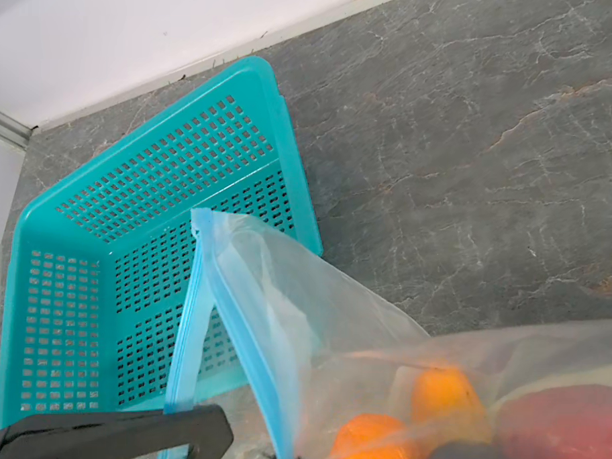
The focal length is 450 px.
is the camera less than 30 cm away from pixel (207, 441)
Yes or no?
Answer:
Yes.
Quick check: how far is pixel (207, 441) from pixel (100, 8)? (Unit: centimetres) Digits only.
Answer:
56.4
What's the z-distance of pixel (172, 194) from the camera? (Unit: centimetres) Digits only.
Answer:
51.2
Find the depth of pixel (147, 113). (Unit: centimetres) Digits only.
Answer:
62.9
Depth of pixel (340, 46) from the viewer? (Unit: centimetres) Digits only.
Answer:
50.2
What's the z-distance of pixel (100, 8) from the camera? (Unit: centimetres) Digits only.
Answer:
56.4
